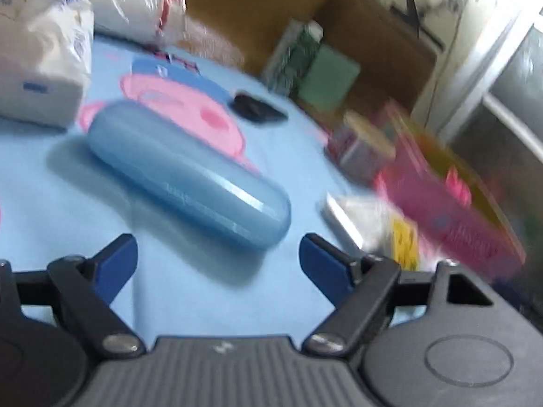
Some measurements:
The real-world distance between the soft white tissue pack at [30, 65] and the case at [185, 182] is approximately 11.6 cm.
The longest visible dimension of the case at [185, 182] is 13.8 cm.
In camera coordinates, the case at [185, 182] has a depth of 19.9 cm.
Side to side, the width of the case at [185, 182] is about 4.9 cm.
